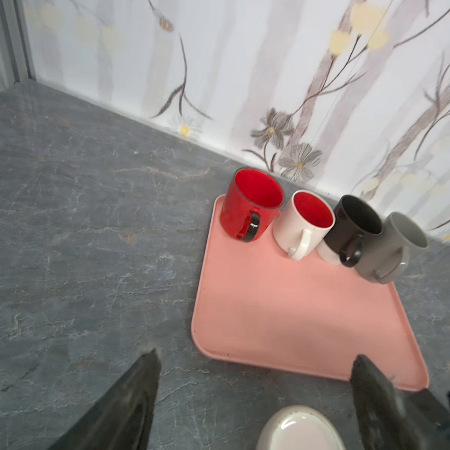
Straight-line distance, gripper fingertips to the pink tray at <296, 311>? Round it.
Answer:
0.30 m.
